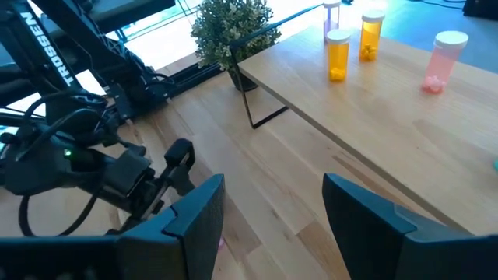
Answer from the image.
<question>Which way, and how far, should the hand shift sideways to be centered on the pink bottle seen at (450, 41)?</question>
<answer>It comes to 7.1 in right.</answer>
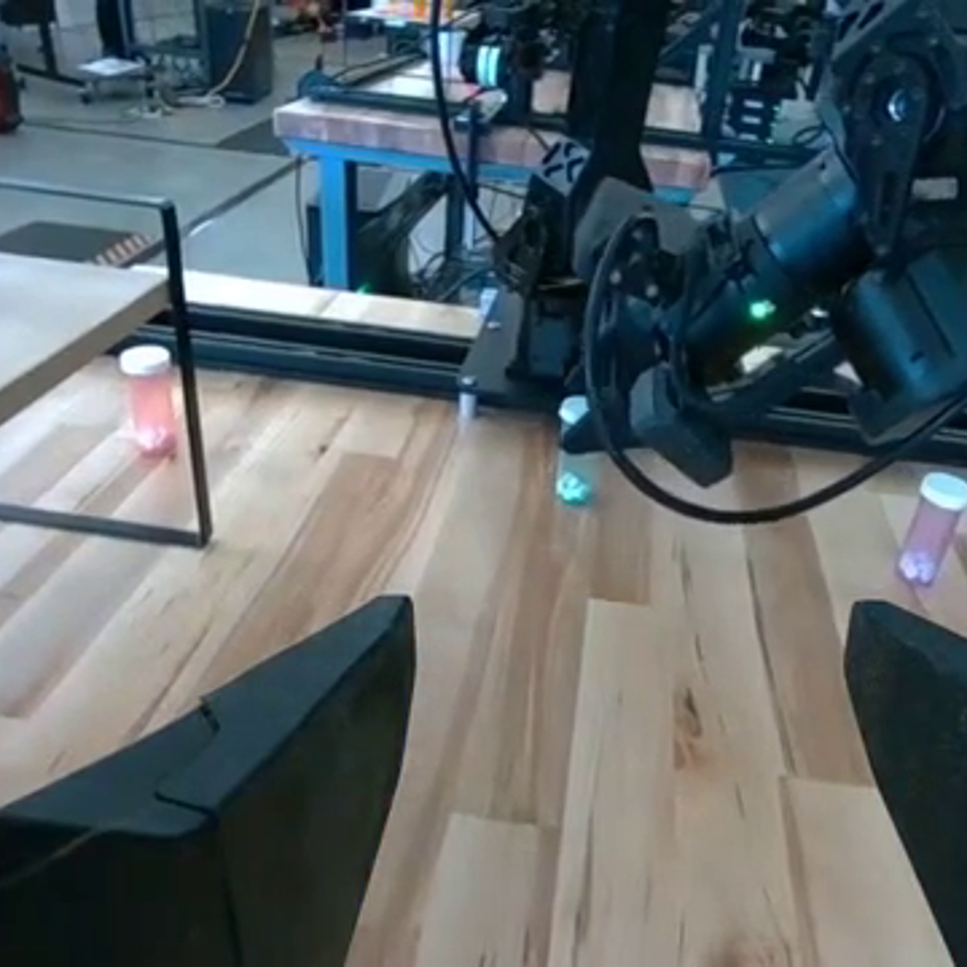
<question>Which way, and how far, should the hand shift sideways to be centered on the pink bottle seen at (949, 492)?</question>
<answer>It comes to 7.7 in right.</answer>
